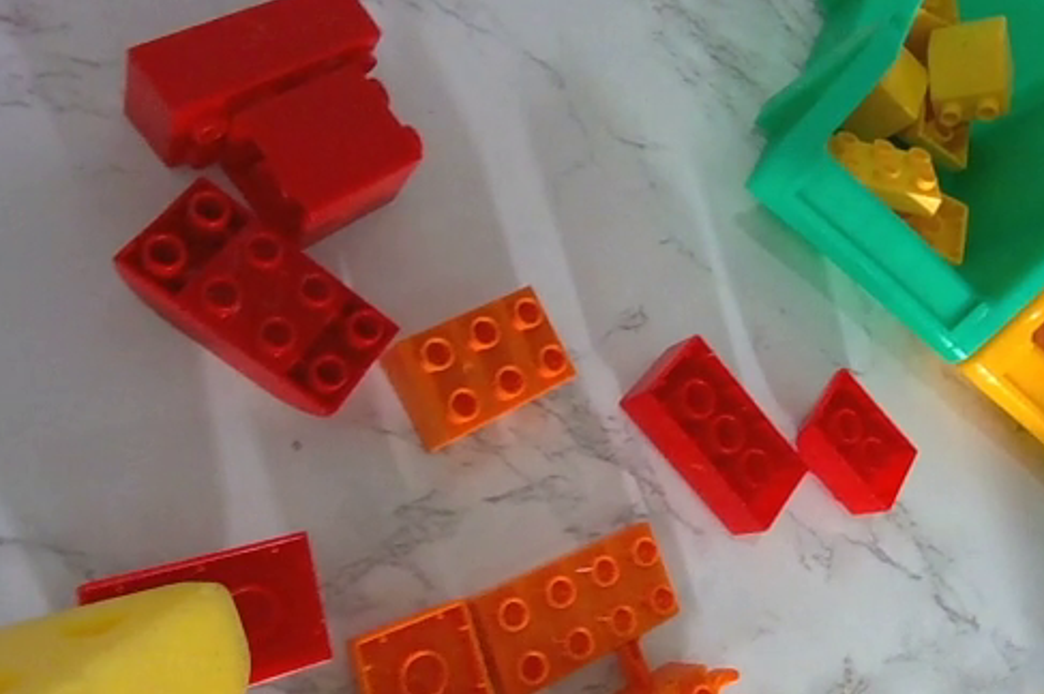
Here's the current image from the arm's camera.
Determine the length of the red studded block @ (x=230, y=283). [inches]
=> about 2.5 inches
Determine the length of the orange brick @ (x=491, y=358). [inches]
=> about 1.9 inches
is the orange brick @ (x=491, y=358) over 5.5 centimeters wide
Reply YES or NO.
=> NO
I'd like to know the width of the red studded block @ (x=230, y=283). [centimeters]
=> about 3.3 centimeters
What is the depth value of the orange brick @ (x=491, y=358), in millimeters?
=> about 246 millimeters
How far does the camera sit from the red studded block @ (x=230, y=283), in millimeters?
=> about 209 millimeters
